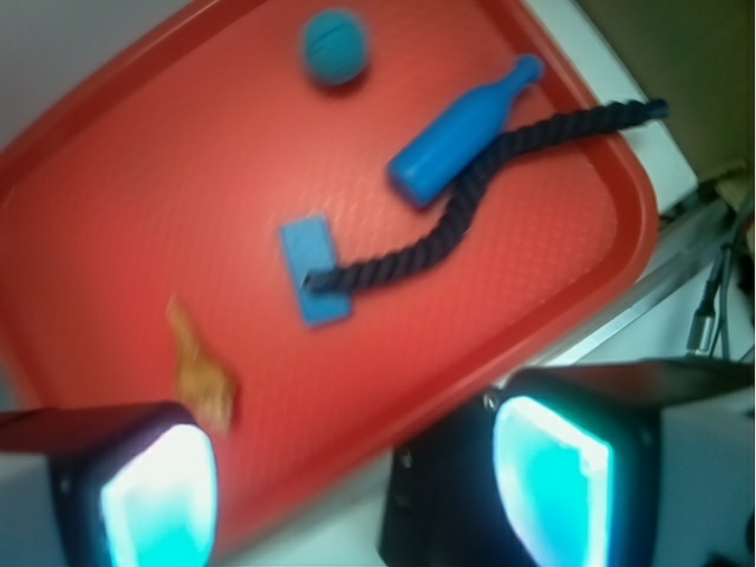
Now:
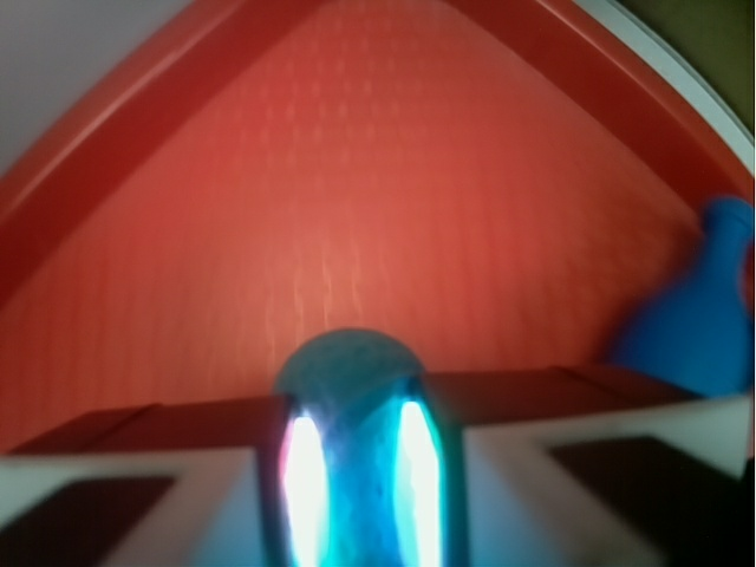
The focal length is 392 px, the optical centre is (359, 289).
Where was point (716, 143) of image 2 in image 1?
[535, 32]
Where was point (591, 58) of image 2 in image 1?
out of view
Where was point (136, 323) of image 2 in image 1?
[246, 70]
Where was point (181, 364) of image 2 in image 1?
[261, 90]
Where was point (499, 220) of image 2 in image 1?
[418, 56]
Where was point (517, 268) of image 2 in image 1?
[421, 80]
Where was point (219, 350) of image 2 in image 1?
[278, 87]
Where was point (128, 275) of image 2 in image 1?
[247, 49]
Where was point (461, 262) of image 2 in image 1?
[394, 72]
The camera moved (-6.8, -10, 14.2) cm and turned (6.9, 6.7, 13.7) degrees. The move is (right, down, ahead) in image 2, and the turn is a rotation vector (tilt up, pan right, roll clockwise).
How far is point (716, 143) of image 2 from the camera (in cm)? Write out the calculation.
In image 1: (535, 32)
Lens distortion: too large to triangulate
Estimated depth ~ 10.9 cm
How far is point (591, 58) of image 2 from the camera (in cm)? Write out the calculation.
In image 1: out of view, so can't triangulate
Estimated depth ~ 11.3 cm
